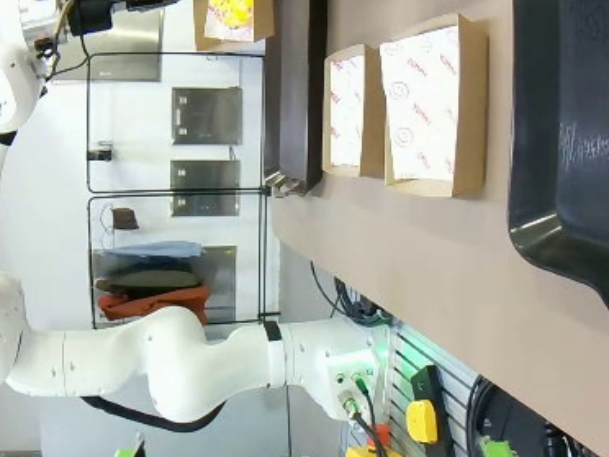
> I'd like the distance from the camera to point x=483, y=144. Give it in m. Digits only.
0.444
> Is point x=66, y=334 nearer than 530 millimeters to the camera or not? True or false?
False
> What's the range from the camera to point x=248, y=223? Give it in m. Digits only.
4.435
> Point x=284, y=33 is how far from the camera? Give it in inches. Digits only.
40.7
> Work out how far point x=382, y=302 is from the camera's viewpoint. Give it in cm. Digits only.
63.8
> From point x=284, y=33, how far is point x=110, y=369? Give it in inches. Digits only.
25.6
